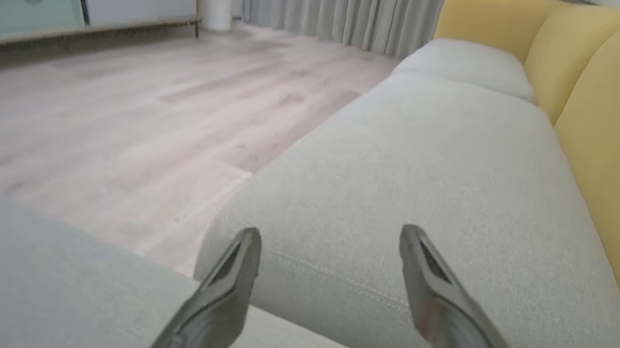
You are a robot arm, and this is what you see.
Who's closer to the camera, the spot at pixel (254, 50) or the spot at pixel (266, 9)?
The spot at pixel (254, 50).
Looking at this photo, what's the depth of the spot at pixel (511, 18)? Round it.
Around 2.1 meters.
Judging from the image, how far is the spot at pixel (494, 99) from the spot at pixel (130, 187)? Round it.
Around 1.1 meters.
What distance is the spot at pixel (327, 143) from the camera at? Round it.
Around 0.7 meters.
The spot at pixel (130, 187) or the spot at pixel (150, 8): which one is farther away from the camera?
The spot at pixel (150, 8).
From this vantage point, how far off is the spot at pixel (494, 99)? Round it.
Around 1.1 meters.
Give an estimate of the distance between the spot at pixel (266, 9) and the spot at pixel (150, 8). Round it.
Around 1.5 meters.
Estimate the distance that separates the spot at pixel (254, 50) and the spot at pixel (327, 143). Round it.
Around 2.3 meters.
